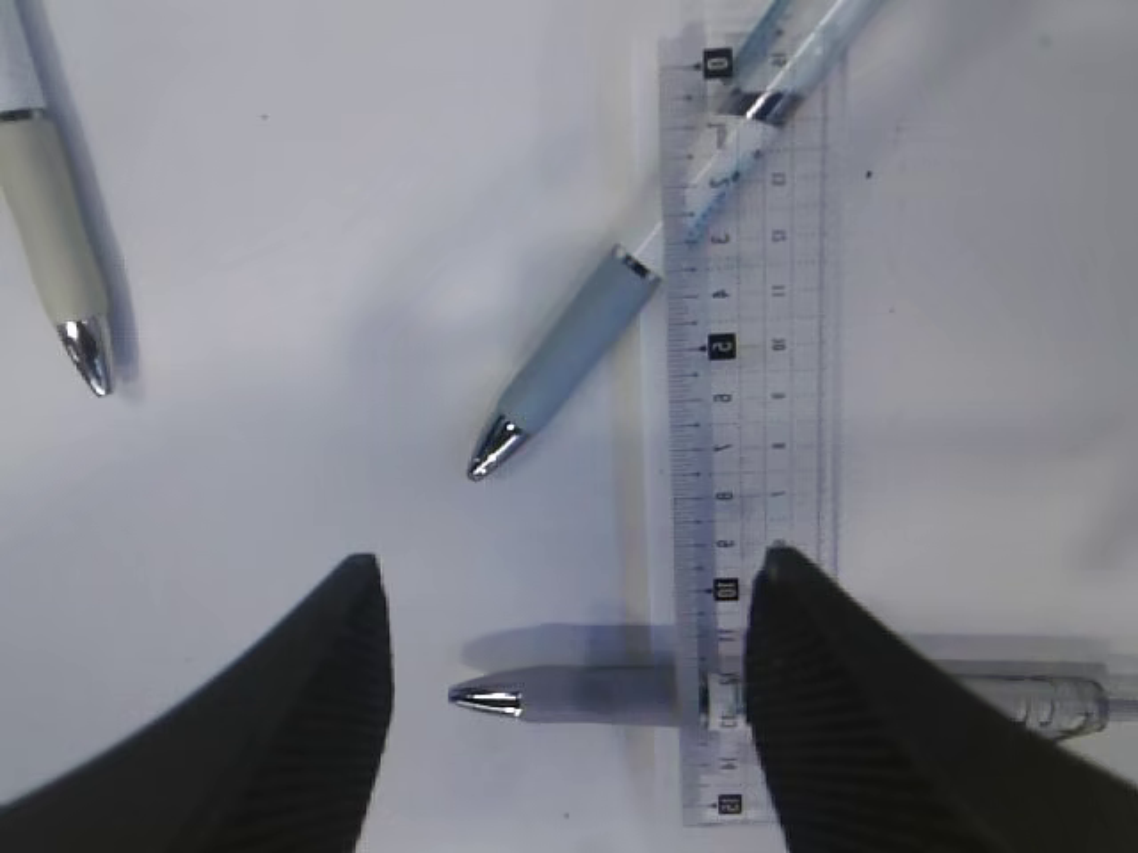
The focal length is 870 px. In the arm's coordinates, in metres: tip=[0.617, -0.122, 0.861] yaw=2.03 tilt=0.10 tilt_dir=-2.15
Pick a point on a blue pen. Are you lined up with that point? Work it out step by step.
Blue pen: at (580, 347)
Going straight down, the gripper lands at: (574, 412)
Offset right in the picture ≈ 0.001 m
Offset up in the picture ≈ 0.016 m
Picture right, in the arm's axes = (cos(yaw), sin(yaw)) = (cos(2.03), sin(2.03)) = (-0.443, 0.896)
Picture up, in the arm's axes = (-sin(yaw), cos(yaw)) = (-0.896, -0.443)
Move = offset right × picture right + offset up × picture up = 0.001 × (-0.443, 0.896) + 0.016 × (-0.896, -0.443) = (-0.015, -0.006) m
Goal = tip + move = (0.617, -0.122) + (-0.015, -0.006) = (0.602, -0.128) m
Length of the move = √((-0.015)² + (-0.006)²) = 0.016 m
Lined up (within 0.02 m)? 0.016 < 0.02, so yes
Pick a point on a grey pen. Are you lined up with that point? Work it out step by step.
Grey pen: at (598, 693)
Going straight down, the gripper lands at: (574, 412)
Offset right in the picture ≈ 0.006 m
Offset up in the picture ≈ -0.060 m
Picture right, in the arm's axes = (cos(yaw), sin(yaw)) = (cos(2.03), sin(2.03)) = (-0.443, 0.896)
Picture up, in the arm's axes = (-sin(yaw), cos(yaw)) = (-0.896, -0.443)
Move = offset right × picture right + offset up × picture up = 0.006 × (-0.443, 0.896) + (-0.060) × (-0.896, -0.443) = (0.051, 0.032) m
Goal = tip + move = (0.617, -0.122) + (0.051, 0.032) = (0.668, -0.090) m
Length of the move = √(0.051² + 0.032²) = 0.060 m
Lined up (within 0.02 m)? 0.060 ≥ 0.02, so no
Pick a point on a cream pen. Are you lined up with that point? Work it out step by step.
Cream pen: at (52, 212)
Going straight down, the gripper lands at: (574, 412)
Offset right in the picture ≈ -0.099 m
Offset up in the picture ≈ 0.041 m
Picture right, in the arm's axes = (cos(yaw), sin(yaw)) = (cos(2.03), sin(2.03)) = (-0.443, 0.896)
Picture up, in the arm's axes = (-sin(yaw), cos(yaw)) = (-0.896, -0.443)
Move = offset right × picture right + offset up × picture up = -0.099 × (-0.443, 0.896) + 0.041 × (-0.896, -0.443) = (0.007, -0.107) m
Goal = tip + move = (0.617, -0.122) + (0.007, -0.107) = (0.624, -0.229) m
Length of the move = √(0.007² + (-0.107)²) = 0.107 m
Lined up (within 0.02 m)? 0.107 ≥ 0.02, so no
